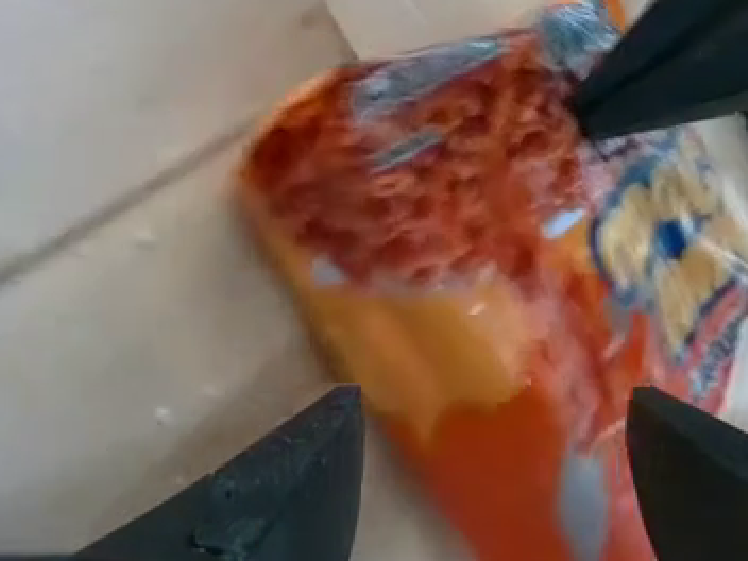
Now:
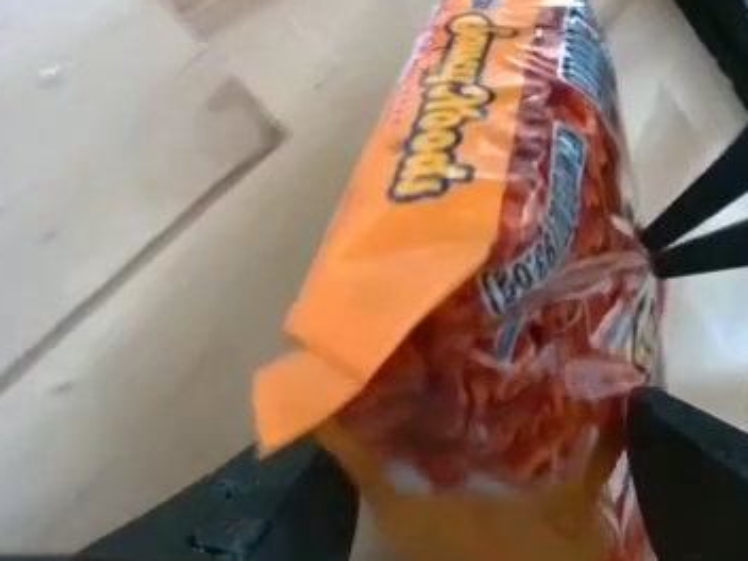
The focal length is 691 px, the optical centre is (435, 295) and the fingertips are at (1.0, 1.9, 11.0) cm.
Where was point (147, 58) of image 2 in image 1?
out of view
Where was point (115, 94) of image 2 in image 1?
out of view
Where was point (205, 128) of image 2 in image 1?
[294, 41]
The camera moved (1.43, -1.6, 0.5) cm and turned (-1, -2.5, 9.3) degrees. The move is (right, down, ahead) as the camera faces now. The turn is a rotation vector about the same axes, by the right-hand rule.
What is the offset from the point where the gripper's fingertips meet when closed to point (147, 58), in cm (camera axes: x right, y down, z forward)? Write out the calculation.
Match in image 1: out of view, so can't triangulate
Depth by eye ≈ 12.9 cm
Right of the camera = (x - centre x) · depth / focal length = (147 - 435) · 12.9 / 691 = -5.4 cm
Down from the camera = (y - centre y) · depth / focal length = (58 - 295) · 12.9 / 691 = -4.4 cm
From the fingertips = (right, down, depth) - fingertips = (-5.4, -4.4, 12.9) - (1.0, 1.9, 11.0) = (-6.4, -6.3, 1.9) cm
Between the fingers? no
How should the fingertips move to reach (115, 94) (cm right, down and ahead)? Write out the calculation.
Match in image 1: out of view, so can't triangulate
Depth by eye ≈ 12.2 cm
Right of the camera = (x - centre x) · depth / focal length = (115 - 435) · 12.2 / 691 = -5.6 cm
Down from the camera = (y - centre y) · depth / focal length = (94 - 295) · 12.2 / 691 = -3.5 cm
From the fingertips = (right, down, depth) - fingertips = (-5.6, -3.5, 12.2) - (1.0, 1.9, 11.0) = (-6.6, -5.4, 1.2) cm
Between the fingers? no
